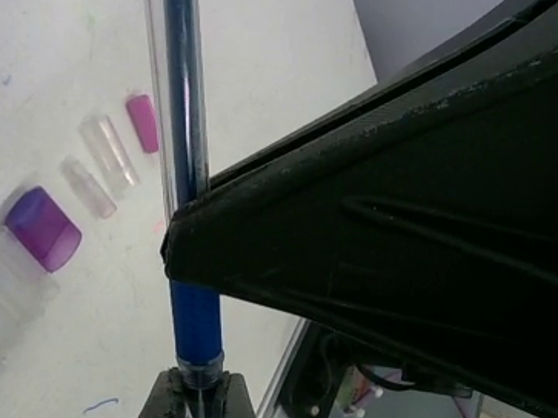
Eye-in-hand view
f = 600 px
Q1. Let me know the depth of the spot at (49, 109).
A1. About 285 mm

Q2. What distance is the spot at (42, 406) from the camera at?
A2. About 272 mm

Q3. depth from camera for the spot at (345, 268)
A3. About 100 mm

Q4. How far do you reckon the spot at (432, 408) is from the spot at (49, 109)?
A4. About 660 mm

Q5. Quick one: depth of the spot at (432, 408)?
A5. About 777 mm

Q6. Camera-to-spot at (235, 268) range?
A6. About 106 mm

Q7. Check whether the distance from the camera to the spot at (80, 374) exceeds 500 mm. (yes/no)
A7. No

